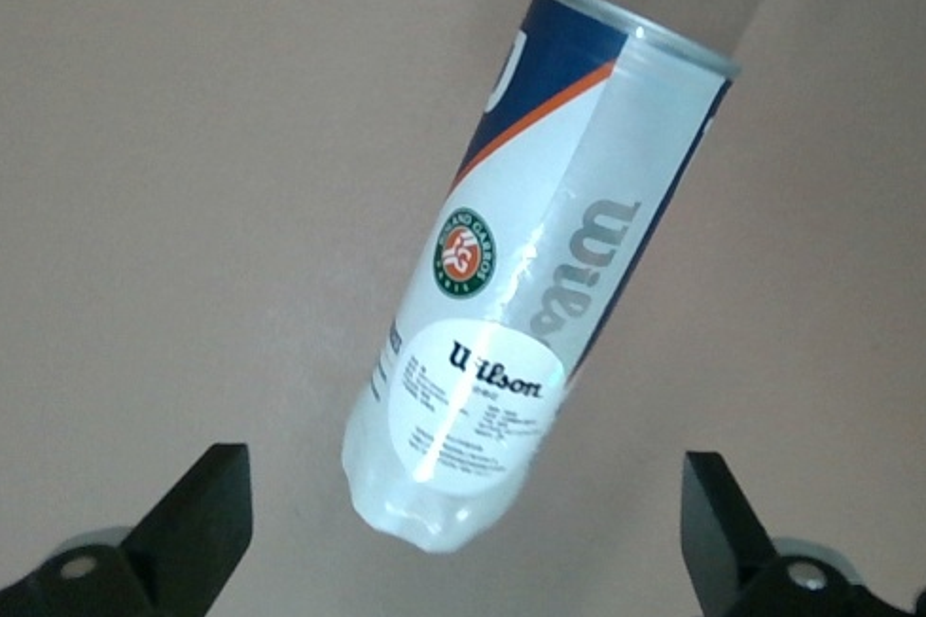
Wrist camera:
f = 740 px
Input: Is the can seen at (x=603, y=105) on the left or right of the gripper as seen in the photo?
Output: right
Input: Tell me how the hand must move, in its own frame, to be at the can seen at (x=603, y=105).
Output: right: 3.7 centimeters, up: 9.0 centimeters and forward: 6.3 centimeters
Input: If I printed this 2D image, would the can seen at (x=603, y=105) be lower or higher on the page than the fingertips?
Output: higher
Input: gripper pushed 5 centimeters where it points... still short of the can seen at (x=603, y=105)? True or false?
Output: true
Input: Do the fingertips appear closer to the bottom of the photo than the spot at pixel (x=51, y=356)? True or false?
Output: true
